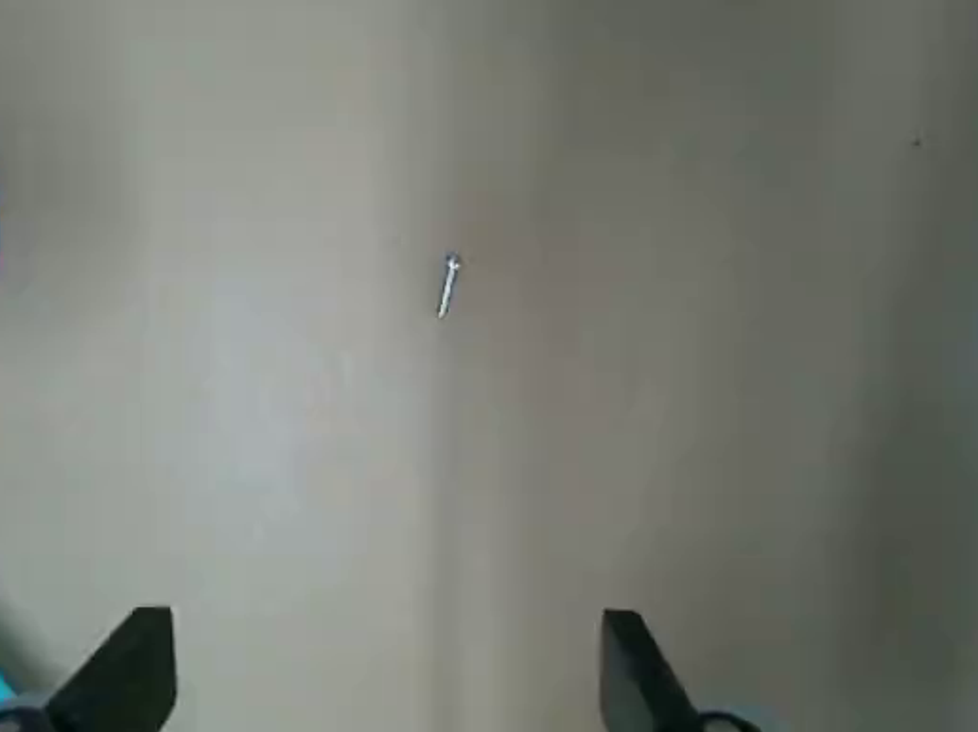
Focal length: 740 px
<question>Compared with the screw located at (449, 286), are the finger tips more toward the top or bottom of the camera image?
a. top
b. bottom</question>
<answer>b.</answer>
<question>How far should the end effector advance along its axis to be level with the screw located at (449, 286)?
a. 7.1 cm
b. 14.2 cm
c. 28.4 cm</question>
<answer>c.</answer>
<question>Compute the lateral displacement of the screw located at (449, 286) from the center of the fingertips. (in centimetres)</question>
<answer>right 1.4 cm</answer>
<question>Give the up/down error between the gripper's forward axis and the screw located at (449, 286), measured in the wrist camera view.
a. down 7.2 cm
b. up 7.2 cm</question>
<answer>b.</answer>
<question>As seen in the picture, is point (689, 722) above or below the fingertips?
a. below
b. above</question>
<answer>a.</answer>
